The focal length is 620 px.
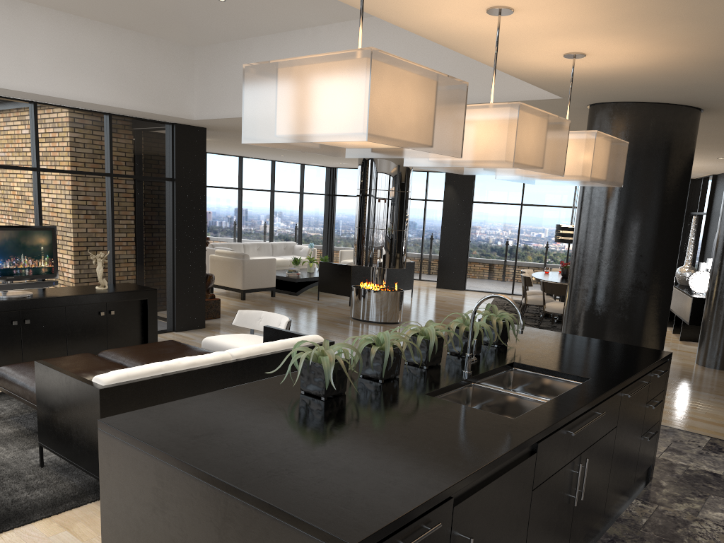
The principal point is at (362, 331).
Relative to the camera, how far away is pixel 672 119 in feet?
15.6

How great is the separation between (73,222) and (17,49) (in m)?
1.95

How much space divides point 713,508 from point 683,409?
2.92m

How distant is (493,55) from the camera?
3570mm

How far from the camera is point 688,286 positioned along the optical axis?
426 inches

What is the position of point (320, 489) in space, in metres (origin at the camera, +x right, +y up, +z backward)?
(-0.12, -0.45, -1.77)

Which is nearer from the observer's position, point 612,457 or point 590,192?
point 612,457

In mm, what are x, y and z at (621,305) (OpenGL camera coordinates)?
(2097, 206, -5038)

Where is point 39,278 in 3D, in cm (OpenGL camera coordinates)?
(-341, 56, -660)

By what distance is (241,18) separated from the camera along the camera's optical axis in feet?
20.9

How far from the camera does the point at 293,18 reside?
6.14 metres

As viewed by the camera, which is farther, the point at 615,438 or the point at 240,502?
the point at 615,438

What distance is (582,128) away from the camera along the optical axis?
6.34 meters

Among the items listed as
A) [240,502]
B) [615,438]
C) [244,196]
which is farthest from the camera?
[244,196]

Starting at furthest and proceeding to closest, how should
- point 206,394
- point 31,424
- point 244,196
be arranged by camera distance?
point 244,196 → point 31,424 → point 206,394

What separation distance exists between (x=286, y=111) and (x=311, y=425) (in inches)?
42.5

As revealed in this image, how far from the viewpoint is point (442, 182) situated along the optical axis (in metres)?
15.5

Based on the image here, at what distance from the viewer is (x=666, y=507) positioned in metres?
3.67

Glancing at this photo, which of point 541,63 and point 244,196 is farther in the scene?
point 244,196

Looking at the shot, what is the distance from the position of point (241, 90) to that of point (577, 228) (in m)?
4.05

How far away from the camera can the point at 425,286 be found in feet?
48.9

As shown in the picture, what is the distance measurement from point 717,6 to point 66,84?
5.95 meters

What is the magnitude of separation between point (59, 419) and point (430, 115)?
3.11 metres
